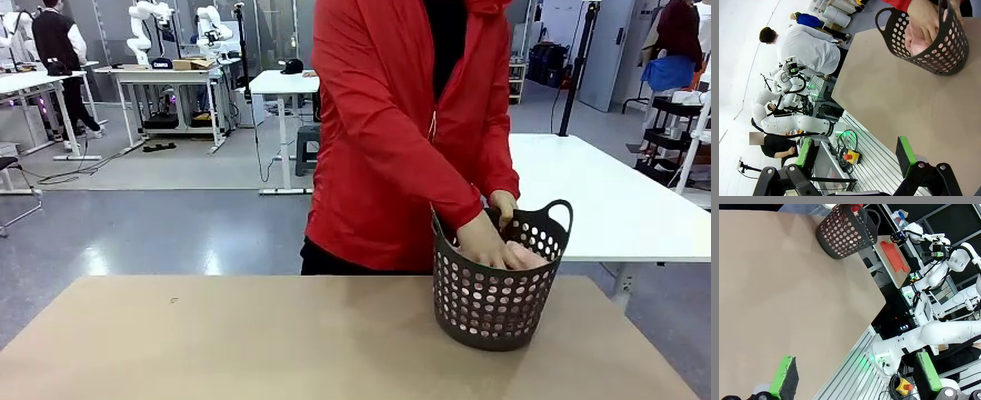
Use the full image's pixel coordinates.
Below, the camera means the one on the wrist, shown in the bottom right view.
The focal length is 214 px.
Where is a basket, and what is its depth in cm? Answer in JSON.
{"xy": [844, 231], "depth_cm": 83.0}
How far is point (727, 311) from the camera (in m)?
0.418
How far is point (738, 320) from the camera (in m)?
0.433
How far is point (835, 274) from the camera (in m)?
0.903
